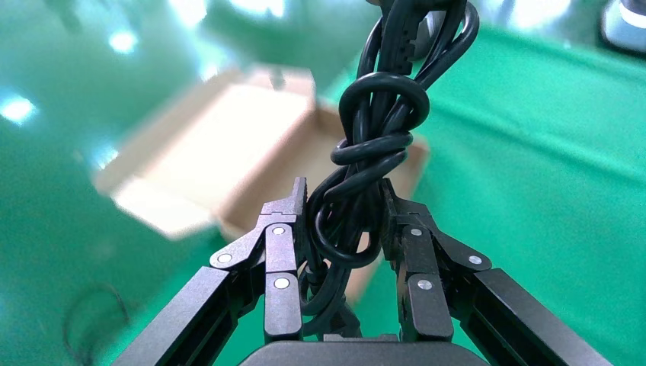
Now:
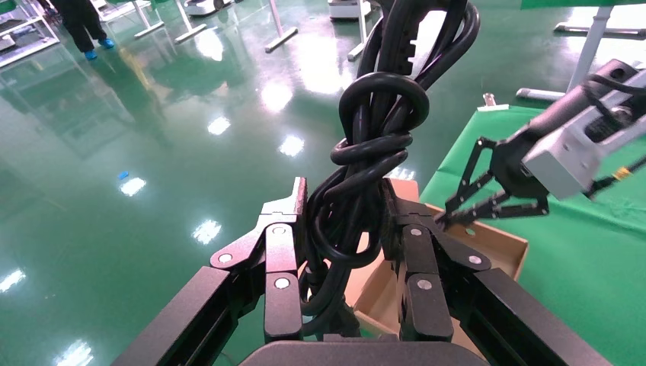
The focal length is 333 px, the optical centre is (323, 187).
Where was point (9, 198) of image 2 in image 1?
out of view
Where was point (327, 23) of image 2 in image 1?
out of view
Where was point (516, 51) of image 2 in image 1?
out of view
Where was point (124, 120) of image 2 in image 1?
out of view
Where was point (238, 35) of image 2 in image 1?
out of view
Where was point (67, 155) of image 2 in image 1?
out of view
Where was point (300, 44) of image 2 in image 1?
out of view
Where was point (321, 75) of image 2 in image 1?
out of view
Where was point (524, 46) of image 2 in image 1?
out of view
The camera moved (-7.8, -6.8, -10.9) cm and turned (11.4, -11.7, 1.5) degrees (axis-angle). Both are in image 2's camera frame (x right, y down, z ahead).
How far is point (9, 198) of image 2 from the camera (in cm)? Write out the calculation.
Match in image 1: out of view, so can't triangulate
Depth by eye ~ 233.0 cm
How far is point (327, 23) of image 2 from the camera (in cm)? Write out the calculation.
Match in image 1: out of view, so can't triangulate
Depth by eye ~ 373.7 cm
